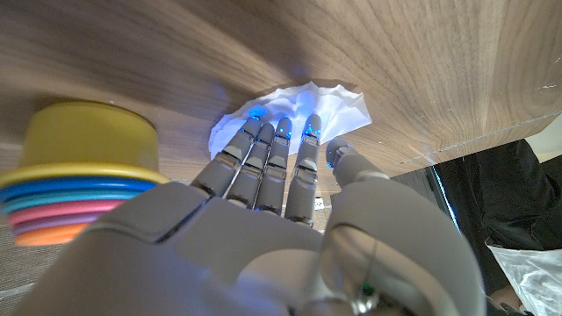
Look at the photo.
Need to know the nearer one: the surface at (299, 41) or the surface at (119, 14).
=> the surface at (119, 14)
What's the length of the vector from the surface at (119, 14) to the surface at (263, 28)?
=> 0.051 metres
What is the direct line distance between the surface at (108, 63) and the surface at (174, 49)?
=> 0.029 metres
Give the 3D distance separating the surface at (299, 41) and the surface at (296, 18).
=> 0.010 metres
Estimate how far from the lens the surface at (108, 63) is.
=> 0.083 metres
